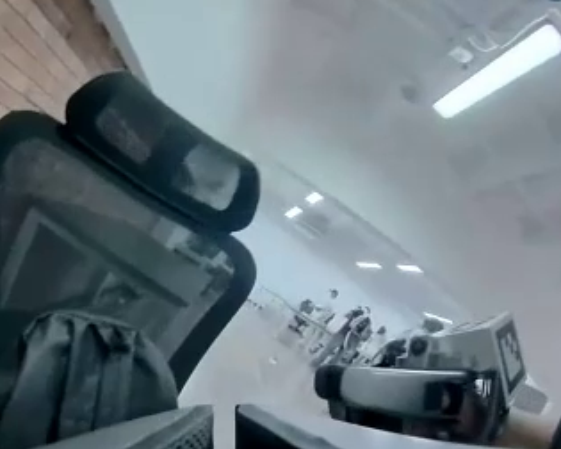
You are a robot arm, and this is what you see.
[request] Give me the depth of the spot at [139, 408].
[reply] About 0.24 m.
[request] Is the spot at [314, 34] more distant from the camera than 1 m? (Y/N)
[reply] Y.
[request] quick check: the bag at [86, 375] or the spot at [250, 89] closer to cam?
[reply] The bag at [86, 375].
[request] Which is nearer to us in this shot, the spot at [173, 218] or the spot at [18, 262]?
[reply] The spot at [18, 262].
[request] What's the depth of the spot at [82, 330] in this frame?
[reply] About 0.21 m.
[request] Along the viewing direction, how far away is the spot at [307, 266]?
[reply] About 5.53 m.
[request] How far does the bag at [86, 375] sit from the spot at [314, 34]?
[reply] About 2.81 m.
